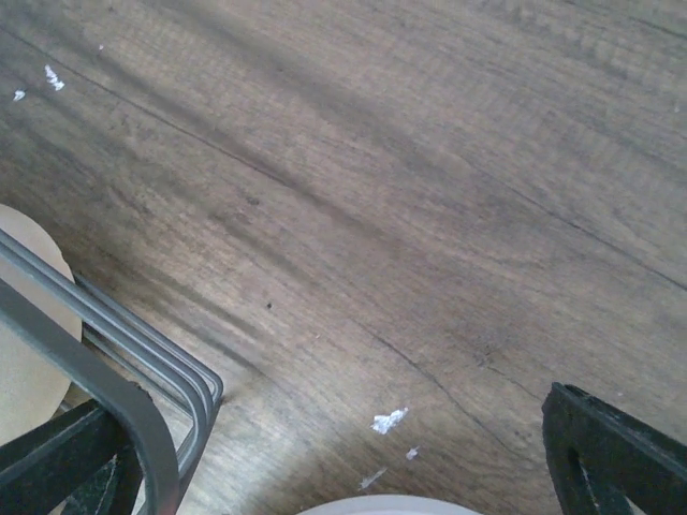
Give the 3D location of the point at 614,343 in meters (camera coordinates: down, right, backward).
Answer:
(0.037, 0.118, -0.178)

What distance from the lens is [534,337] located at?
0.181m

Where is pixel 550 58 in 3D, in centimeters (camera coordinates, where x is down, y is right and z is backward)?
(-9.1, 9.6, -19.0)

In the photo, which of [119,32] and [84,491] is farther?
[119,32]

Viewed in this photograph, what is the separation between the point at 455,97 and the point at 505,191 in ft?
0.162

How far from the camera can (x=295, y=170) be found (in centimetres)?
19.6

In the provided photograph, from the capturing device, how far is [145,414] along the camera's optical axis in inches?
3.27

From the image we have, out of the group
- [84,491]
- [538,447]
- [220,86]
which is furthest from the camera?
[220,86]

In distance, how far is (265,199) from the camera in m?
0.196

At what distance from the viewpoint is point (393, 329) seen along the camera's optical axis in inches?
7.34

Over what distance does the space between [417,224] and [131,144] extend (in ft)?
0.470

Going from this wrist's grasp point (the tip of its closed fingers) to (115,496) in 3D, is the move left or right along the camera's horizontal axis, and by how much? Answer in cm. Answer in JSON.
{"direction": "left", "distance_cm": 4.5}

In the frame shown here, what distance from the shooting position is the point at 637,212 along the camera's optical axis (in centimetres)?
18.2

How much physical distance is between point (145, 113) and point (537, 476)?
0.245 m

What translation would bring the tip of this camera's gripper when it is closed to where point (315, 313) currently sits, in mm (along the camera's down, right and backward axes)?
(-9, -13, -95)

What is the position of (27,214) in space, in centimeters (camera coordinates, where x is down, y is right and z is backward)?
(-2.1, -15.5, -20.5)

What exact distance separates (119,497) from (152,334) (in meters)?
0.119

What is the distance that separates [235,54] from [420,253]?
131 mm

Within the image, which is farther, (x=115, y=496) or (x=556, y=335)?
(x=556, y=335)

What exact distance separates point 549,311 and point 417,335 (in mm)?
58

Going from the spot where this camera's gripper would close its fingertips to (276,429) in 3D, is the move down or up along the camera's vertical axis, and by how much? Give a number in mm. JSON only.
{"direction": "down", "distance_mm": 43}

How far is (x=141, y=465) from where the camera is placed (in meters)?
0.083

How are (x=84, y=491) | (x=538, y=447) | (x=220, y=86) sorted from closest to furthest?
(x=84, y=491) < (x=538, y=447) < (x=220, y=86)

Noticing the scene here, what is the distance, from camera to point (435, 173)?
0.190 meters

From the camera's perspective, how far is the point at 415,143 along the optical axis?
0.192 metres

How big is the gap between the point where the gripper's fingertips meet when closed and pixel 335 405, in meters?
0.096

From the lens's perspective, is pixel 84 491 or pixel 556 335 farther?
pixel 556 335
